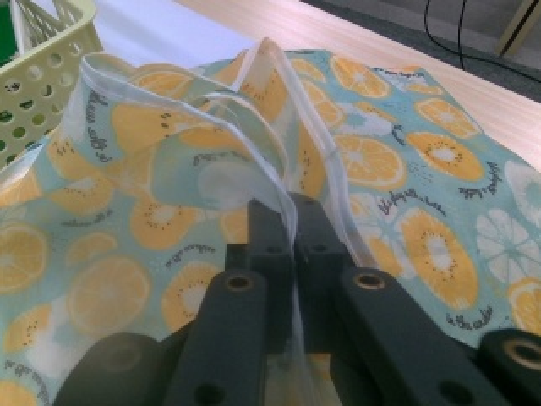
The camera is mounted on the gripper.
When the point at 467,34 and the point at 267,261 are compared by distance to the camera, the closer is the point at 267,261.
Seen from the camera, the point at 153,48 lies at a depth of 33.8 cm.
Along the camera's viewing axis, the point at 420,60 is 34.2 cm out.
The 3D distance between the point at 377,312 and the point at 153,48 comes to 34.5 cm.
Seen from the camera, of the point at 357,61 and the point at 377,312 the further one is the point at 357,61.
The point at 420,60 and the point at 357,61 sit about 5.6 cm from each other.
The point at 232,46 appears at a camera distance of 33.9 cm.
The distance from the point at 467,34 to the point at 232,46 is 129.5 cm.
